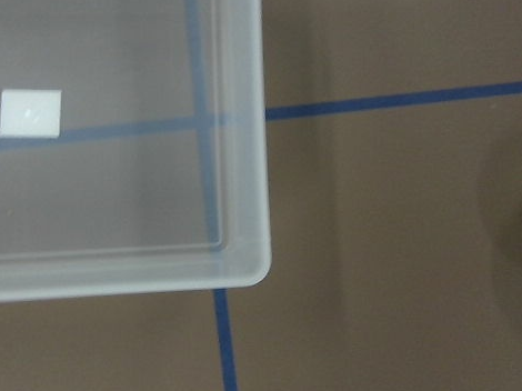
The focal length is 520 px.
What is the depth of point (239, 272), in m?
0.32
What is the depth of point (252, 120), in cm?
32.1
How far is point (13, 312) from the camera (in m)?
0.39
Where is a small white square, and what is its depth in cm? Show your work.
Location: (29, 112)
Edges: (0, 113), (60, 115)
Size in the image = sqrt((60 - 0)**2 + (115 - 113)**2) = 60 px
Physical size ~ 4.6 cm
Distance = focal length * physical size / size in the image = 520 * 4.6 / 60 = 39.9 cm
